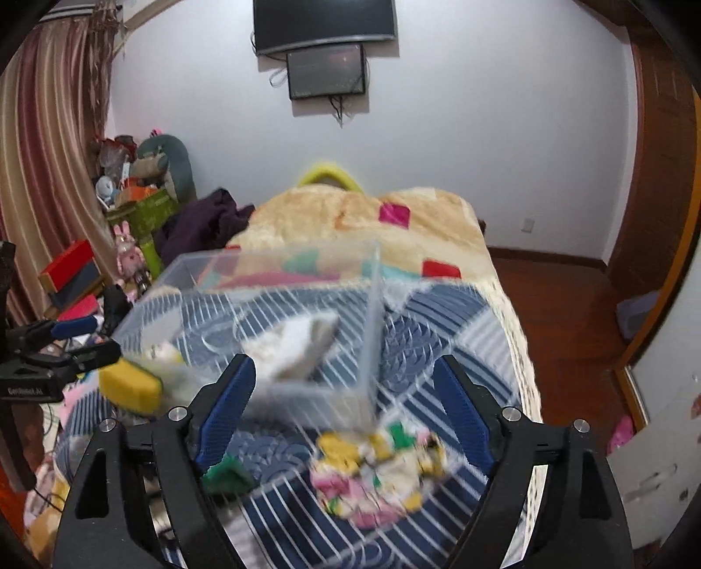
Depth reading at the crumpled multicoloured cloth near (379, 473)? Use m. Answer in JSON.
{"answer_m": 0.14}
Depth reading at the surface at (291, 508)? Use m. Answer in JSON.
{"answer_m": 0.14}
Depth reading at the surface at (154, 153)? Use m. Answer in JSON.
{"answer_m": 1.29}
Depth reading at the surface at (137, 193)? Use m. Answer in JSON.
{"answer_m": 1.17}
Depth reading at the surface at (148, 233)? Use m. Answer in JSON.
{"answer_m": 1.28}
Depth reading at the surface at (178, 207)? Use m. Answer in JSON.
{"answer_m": 1.49}
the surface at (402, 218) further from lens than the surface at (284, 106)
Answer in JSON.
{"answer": false}
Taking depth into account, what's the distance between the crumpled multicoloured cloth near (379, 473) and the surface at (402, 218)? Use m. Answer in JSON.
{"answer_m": 0.65}
